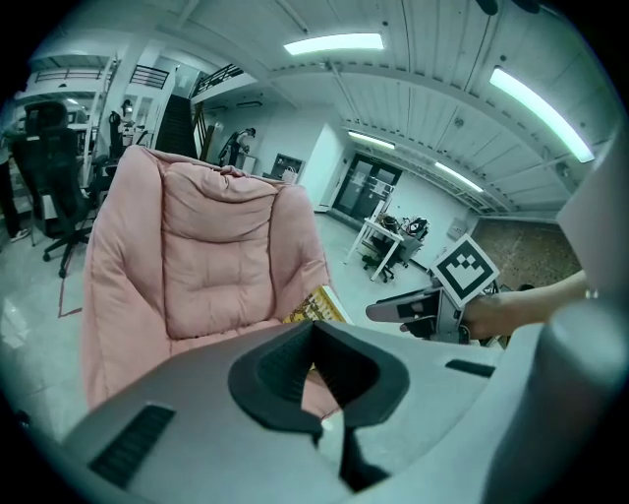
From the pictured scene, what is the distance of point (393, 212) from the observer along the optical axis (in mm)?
4444

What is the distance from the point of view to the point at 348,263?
2.487 metres

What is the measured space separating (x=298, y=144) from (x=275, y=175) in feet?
3.201

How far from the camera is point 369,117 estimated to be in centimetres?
261.4

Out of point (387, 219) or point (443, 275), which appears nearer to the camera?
point (443, 275)

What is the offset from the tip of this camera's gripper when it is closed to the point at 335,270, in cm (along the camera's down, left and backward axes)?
(26.2, -34.0, -203.0)

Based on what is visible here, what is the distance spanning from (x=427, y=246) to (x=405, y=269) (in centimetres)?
167.1

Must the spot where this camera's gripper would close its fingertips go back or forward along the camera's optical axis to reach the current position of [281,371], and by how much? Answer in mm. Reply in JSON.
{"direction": "back", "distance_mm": 41}

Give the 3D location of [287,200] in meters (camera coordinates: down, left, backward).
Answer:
(-0.182, 0.092, -0.539)

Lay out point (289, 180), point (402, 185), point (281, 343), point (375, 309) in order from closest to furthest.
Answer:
point (281, 343) < point (375, 309) < point (289, 180) < point (402, 185)

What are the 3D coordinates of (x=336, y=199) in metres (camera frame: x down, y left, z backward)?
(-1.791, -0.898, -5.184)

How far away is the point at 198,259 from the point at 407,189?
5403 mm

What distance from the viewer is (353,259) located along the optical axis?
2.698 m

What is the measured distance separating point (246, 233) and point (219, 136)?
582.5cm

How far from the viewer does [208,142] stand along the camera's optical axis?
3148 millimetres

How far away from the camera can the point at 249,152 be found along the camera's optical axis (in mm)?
3725

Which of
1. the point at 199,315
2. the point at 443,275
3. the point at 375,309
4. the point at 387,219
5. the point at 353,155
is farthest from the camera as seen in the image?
the point at 353,155

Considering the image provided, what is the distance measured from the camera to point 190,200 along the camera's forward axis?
0.331 metres

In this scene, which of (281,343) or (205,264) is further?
(205,264)

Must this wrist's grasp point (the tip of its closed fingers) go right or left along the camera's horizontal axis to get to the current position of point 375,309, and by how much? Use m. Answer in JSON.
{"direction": "right", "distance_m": 0.092}

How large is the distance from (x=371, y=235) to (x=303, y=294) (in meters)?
2.573

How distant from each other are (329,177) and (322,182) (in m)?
0.364

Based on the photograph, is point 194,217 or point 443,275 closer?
point 443,275

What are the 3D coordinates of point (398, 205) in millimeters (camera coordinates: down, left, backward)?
(-1415, -2822, -4329)

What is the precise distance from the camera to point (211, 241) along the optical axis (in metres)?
0.404

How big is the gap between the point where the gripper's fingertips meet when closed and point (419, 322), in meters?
0.172

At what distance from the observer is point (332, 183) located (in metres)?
4.700
